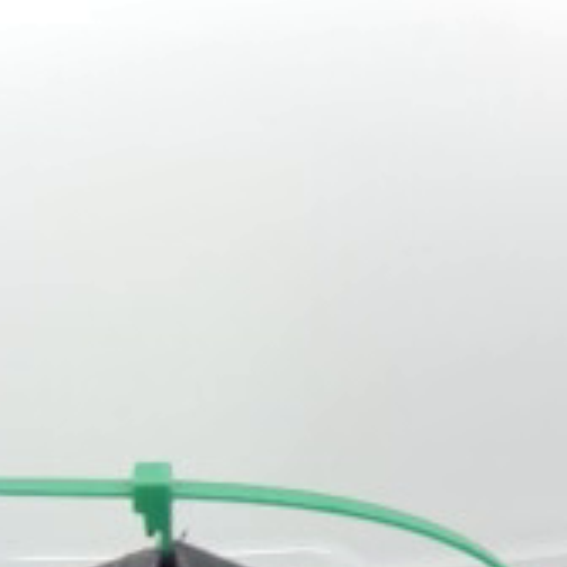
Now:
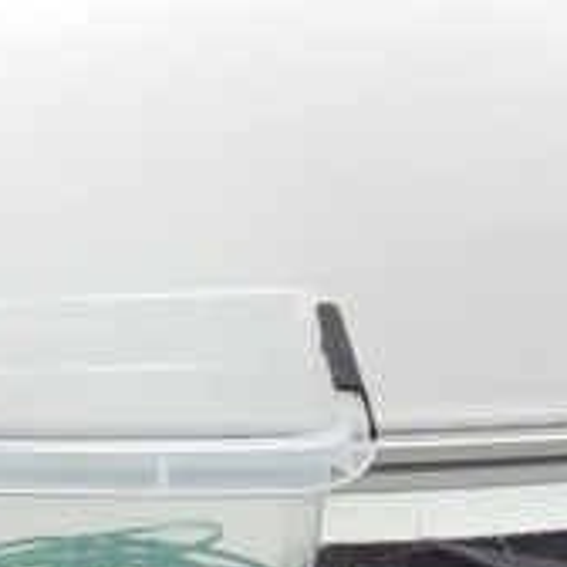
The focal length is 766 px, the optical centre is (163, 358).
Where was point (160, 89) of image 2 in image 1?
[117, 197]
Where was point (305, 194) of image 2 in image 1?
[314, 334]
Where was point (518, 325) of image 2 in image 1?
[555, 467]
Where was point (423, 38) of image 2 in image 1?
[489, 129]
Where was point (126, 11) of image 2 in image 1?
[66, 84]
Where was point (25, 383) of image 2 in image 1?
out of view
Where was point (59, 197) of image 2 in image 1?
out of view
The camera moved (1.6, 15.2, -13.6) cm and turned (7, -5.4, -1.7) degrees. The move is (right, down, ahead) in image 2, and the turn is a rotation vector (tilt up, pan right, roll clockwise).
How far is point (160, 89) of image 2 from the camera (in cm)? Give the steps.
Match in image 1: (117, 197)
Lens distortion: too large to triangulate
Depth by eye: about 50.2 cm
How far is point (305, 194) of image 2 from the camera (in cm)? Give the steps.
Match in image 1: (314, 334)
Lens distortion: small
Corrected for the turn = (314, 334) rotated by (-7, 5.4, 1.7) degrees = (391, 434)
Shift in y = 434 - 194 = 240 px
Pixels from centre = 434 - 358 = 76 px
Depth = (focal length * move down - pixels from centre * move ahead) / shift = (766 * 15.2 - 76 * (-13.6)) / 240 = (11643.2 - (-1033.6)) / 240 = 12676.8 / 240 = 52.8 cm
